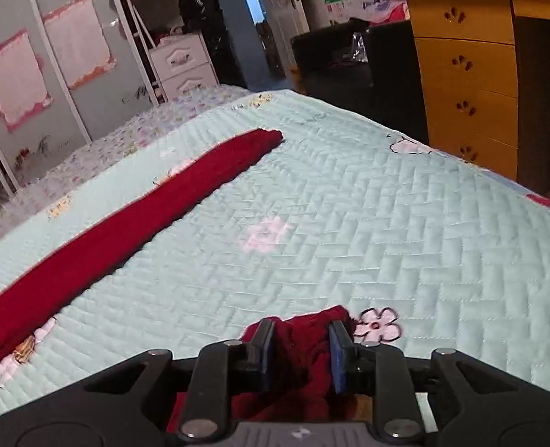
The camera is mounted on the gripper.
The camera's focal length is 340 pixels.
> Estimate the camera's range to the surface at column 186, row 17. Give it in inches.
Roughly 81.9 inches.
> Give me the depth of the surface at column 489, row 156. Give it in inches.
About 35.3 inches from the camera.
> What's the 3D distance the surface at column 422, row 339 to the surface at column 163, row 181? Give it in inches.
I get 17.8 inches.
